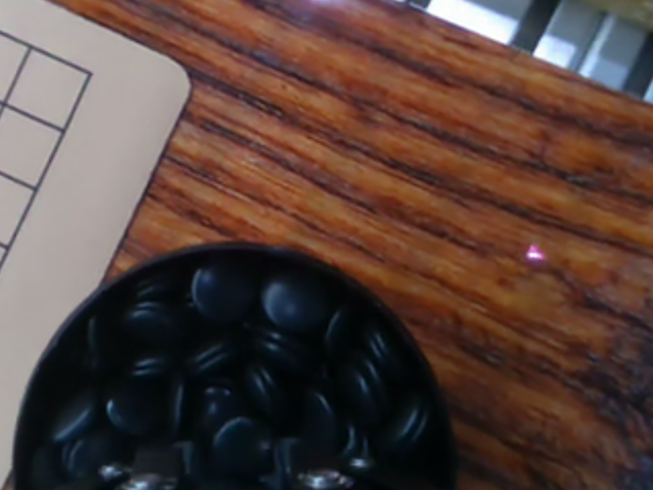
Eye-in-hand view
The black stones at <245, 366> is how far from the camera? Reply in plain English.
Estimated at 278 millimeters.
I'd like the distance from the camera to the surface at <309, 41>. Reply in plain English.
Roughly 320 millimeters from the viewpoint.
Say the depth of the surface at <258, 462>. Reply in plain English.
Estimated at 278 millimeters.
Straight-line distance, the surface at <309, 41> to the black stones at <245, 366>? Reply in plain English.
I get 117 millimeters.
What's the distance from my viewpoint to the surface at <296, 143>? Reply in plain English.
It's about 319 millimeters away.
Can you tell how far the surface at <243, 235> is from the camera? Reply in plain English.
I'd estimate 317 millimeters.
